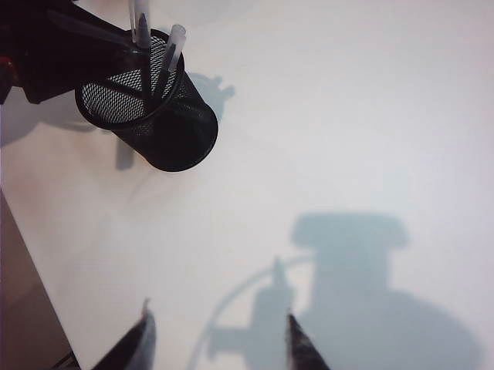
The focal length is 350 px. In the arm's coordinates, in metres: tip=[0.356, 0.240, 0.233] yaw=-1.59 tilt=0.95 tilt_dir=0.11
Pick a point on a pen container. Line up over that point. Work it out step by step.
Pen container: at (172, 129)
Where the gripper would land: (289, 326)
Offset right in the image ≈ -0.083 m
Offset up in the image ≈ 0.143 m
Image right, in the arm's axes = (cos(yaw), sin(yaw)) = (cos(-1.59), sin(-1.59)) = (-0.019, -1.000)
Image up, in the arm's axes = (-sin(yaw), cos(yaw)) = (1.000, -0.019)
Move = offset right × image right + offset up × image up = -0.083 × (-0.019, -1.000) + 0.143 × (1.000, -0.019) = (0.145, 0.080) m
Goal = tip + move = (0.356, 0.240) + (0.145, 0.080) = (0.501, 0.320) m
Length of the move = √(0.145² + 0.080²) = 0.166 m
Lined up to begin with (within 0.02 m)? 0.166 ≥ 0.02, so no
